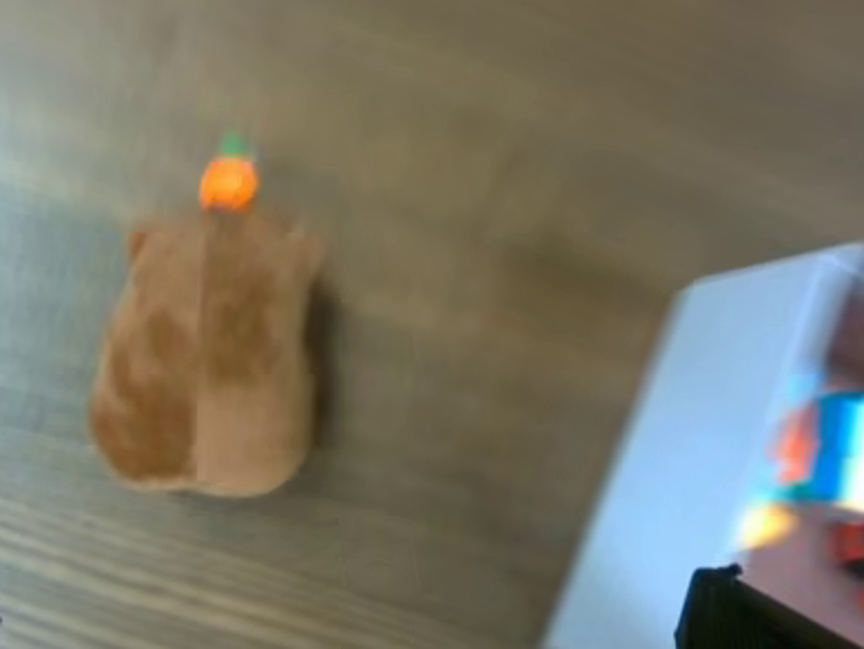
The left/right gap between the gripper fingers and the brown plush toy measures 0.04 m left.
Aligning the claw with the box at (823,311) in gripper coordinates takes 0.18 m right and 0.03 m down.
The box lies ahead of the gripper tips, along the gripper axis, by 0.18 m.
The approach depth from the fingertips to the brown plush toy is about 0.12 m.
